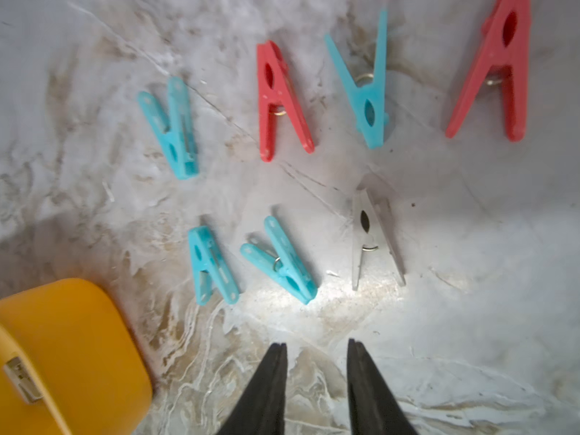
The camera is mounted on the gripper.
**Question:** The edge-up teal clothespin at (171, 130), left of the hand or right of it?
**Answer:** left

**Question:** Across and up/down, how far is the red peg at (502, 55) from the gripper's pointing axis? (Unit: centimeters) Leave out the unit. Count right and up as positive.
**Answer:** +7.5, +9.8

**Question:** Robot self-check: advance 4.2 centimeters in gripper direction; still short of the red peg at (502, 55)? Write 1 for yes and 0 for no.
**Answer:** 1

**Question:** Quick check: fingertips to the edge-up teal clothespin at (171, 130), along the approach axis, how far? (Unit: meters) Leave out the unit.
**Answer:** 0.093

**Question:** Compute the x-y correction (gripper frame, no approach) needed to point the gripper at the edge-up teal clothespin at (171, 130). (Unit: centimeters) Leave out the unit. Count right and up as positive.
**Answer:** -9.1, +6.5

